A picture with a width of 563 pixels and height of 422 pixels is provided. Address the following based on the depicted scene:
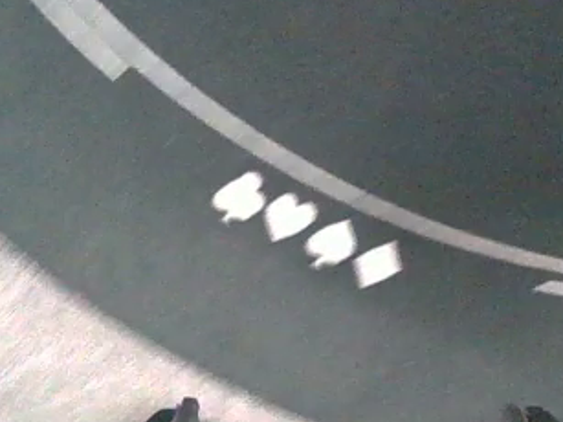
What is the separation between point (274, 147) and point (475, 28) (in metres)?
0.048

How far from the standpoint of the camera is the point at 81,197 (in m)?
0.157

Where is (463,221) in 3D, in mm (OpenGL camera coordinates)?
(39, -2, -150)

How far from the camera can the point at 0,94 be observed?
0.508 ft

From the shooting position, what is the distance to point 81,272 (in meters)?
0.160

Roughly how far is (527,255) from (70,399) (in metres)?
0.107

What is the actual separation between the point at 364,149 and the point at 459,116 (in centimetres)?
2.1

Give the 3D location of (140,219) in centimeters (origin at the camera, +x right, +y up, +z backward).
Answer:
(-3.0, -0.2, -15.7)

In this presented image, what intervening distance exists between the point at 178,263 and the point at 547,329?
8.1 centimetres

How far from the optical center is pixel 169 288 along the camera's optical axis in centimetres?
15.9

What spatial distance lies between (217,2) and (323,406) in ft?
0.295

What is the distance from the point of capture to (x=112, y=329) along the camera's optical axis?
164mm

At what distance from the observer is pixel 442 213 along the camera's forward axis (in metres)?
0.151

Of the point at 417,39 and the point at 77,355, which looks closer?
the point at 417,39

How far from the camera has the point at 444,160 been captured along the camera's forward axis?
5.85 inches

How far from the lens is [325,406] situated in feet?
0.527

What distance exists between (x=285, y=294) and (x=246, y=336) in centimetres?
1.3

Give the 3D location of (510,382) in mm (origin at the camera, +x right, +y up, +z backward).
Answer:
(51, -38, -155)

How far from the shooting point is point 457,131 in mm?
147
